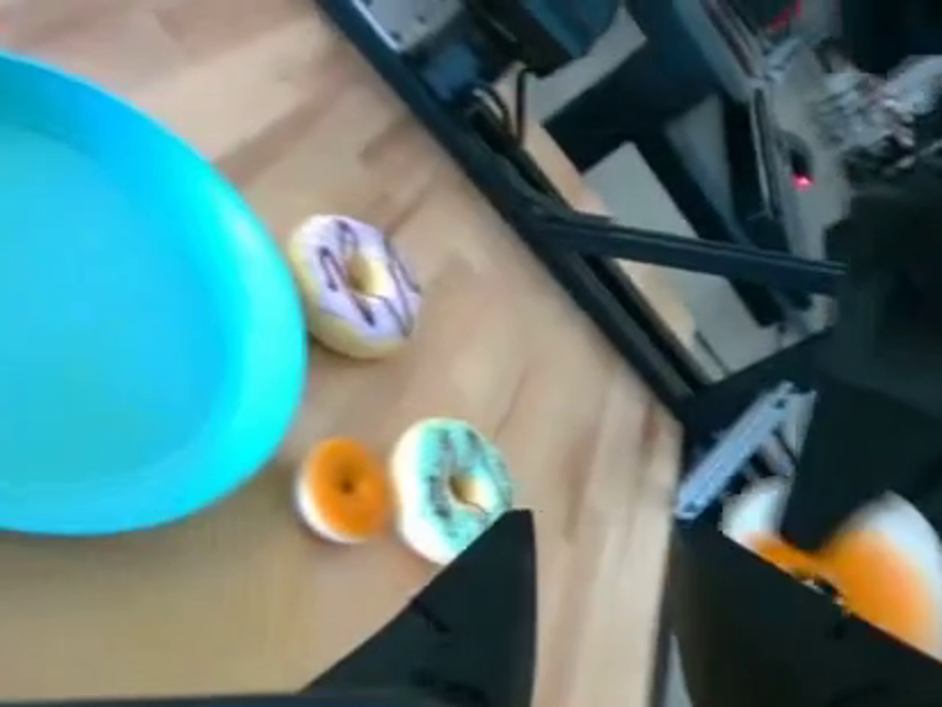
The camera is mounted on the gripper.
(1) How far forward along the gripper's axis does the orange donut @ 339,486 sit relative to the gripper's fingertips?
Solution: 21.9 cm
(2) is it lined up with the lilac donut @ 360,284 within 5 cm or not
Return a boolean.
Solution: false
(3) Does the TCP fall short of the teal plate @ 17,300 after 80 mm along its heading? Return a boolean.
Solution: true
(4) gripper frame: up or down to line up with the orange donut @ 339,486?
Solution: down
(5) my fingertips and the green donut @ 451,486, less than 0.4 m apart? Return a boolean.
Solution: true
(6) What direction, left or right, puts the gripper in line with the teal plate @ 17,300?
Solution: left
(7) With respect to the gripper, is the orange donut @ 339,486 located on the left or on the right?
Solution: left
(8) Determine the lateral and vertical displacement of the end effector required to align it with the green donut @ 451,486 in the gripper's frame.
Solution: 6.1 cm to the left and 11.0 cm down
